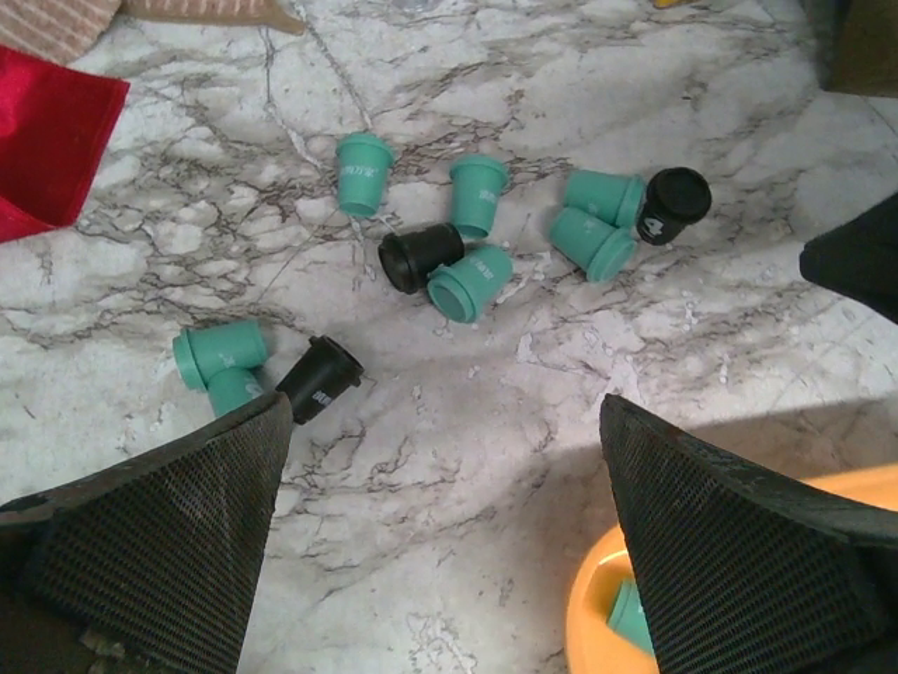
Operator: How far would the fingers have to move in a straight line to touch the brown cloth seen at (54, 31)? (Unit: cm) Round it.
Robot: That's about 42 centimeters.
